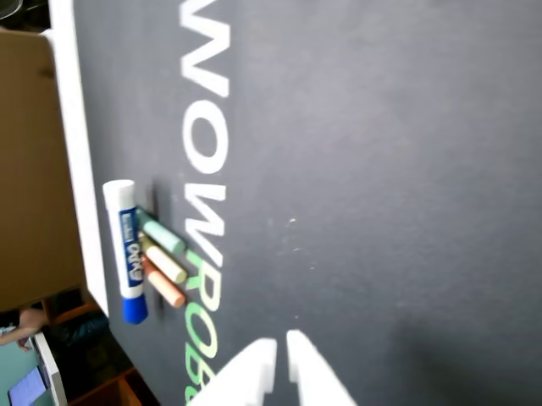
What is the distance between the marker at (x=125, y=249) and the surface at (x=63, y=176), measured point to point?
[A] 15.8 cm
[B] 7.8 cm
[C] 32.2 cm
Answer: C
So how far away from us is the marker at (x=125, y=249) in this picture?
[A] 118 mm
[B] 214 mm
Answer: B
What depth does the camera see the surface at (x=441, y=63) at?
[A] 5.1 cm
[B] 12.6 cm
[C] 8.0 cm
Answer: C
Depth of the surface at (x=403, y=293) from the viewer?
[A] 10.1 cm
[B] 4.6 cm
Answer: A
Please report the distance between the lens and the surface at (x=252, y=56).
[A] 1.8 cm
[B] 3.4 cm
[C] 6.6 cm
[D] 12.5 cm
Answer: D
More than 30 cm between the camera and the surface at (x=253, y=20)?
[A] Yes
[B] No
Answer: B
